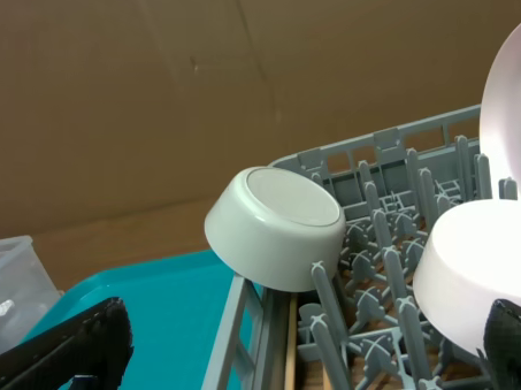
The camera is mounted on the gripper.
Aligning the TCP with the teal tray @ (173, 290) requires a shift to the left.
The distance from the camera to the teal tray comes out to 45 centimetres.
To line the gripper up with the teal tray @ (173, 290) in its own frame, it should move 16 centimetres to the left and 24 centimetres down.
